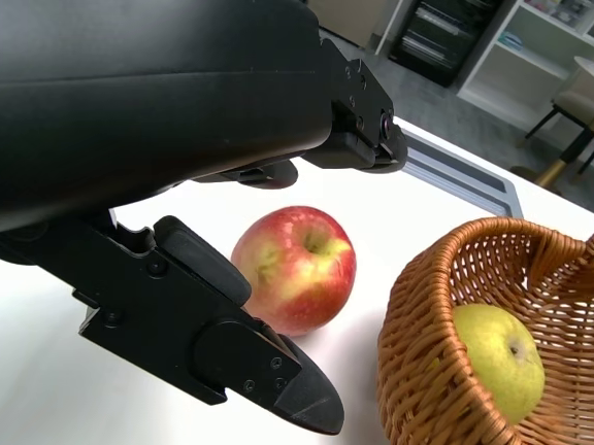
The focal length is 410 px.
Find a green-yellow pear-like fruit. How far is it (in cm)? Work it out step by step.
Location: (502, 352)
Edges: (481, 304), (528, 412)
Apparent span = sqrt((528 - 481)^2 + (412 - 304)^2) = 118 px
Actual span ≈ 5.5 cm
Distance from the camera = focal length * actual span / apparent span = 410 * 5.5 / 118 = 19.1 cm
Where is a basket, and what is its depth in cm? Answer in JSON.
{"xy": [585, 442], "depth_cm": 23.8}
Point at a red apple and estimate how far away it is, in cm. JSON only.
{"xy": [309, 285], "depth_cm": 17.7}
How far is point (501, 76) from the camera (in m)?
2.826
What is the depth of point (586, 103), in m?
2.663
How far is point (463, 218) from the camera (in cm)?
38.0
